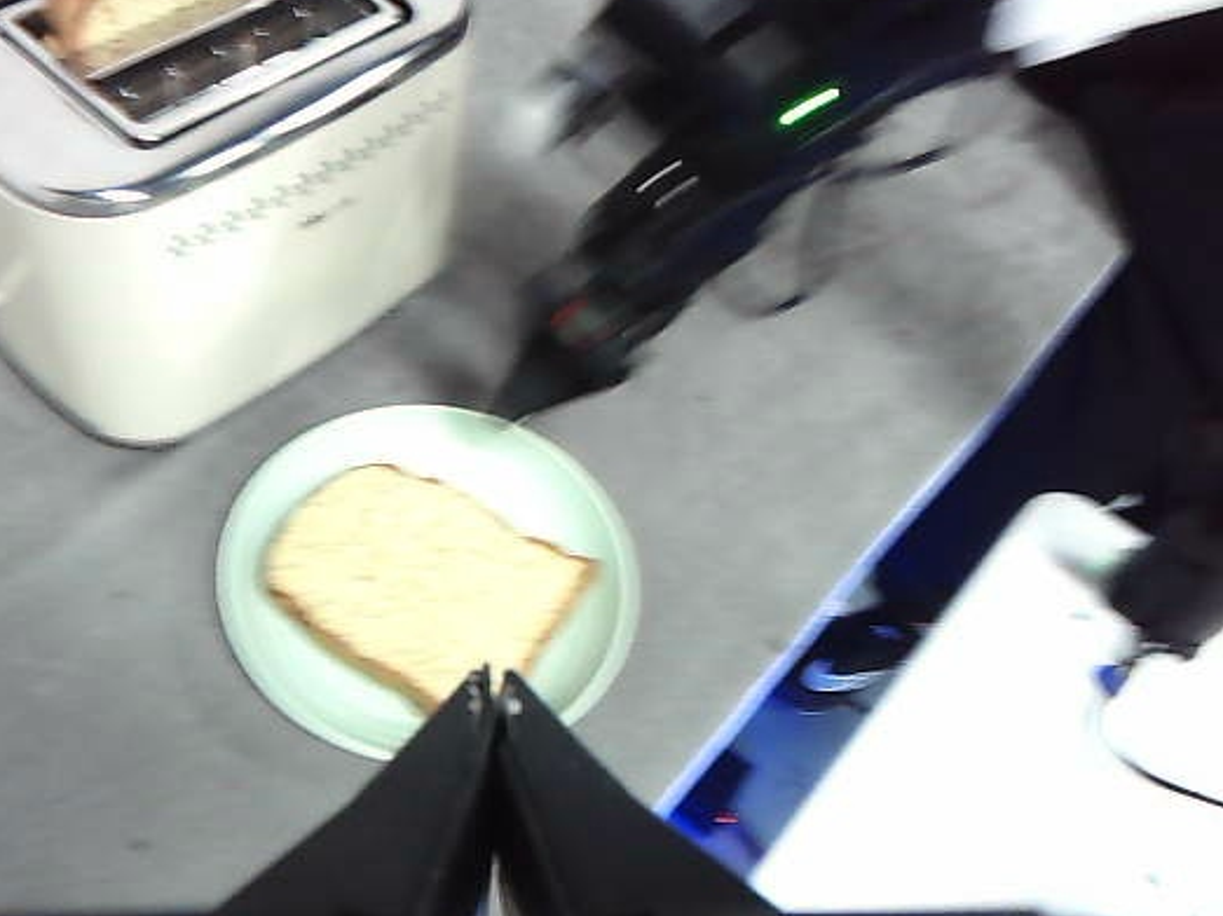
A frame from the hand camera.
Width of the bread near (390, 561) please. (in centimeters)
Approximately 14.1 cm.

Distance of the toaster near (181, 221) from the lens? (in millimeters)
The depth is 441 mm.

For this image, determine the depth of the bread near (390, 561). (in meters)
0.536 m, roughly.

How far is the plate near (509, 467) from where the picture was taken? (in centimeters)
58.2 cm.

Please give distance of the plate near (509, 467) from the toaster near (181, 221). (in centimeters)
I'd say 22.1 cm.

